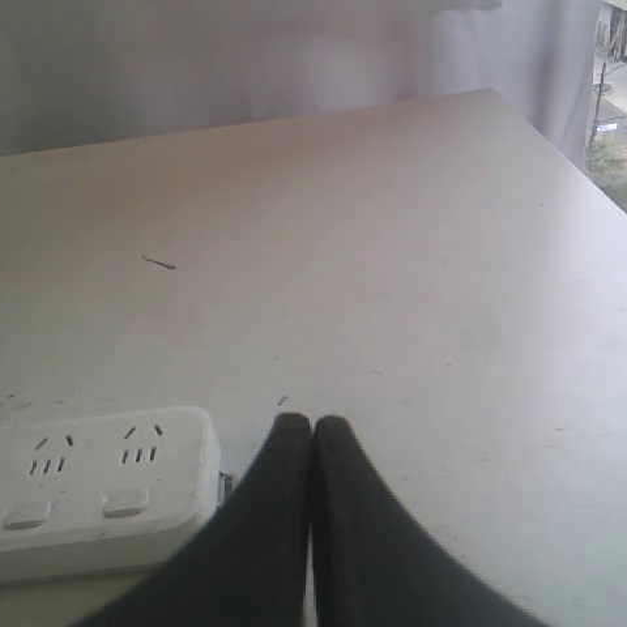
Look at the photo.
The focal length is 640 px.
**How much higher or lower than the tool line is the power strip, as seen by the wrist camera?
[A] 11.3 cm up
[B] 11.3 cm down**
B

**Determine the lateral and vertical displacement of the end effector required to align it with the switch @ 128,502 in the end effector's frame.
[A] 7.6 cm to the right and 11.0 cm down
[B] 7.6 cm to the right and 11.0 cm up
[C] 7.6 cm to the left and 11.0 cm down
[D] 7.6 cm to the left and 11.0 cm up**
C

**Sideways distance, fingertips to the power strip?
[A] 11.1 cm to the left
[B] 11.1 cm to the right**
A

**Robot, how far forward along the gripper's axis is the switch @ 128,502 from your fingertips?
[A] 3.6 cm
[B] 12.6 cm
[C] 6.8 cm
[D] 23.6 cm**
B

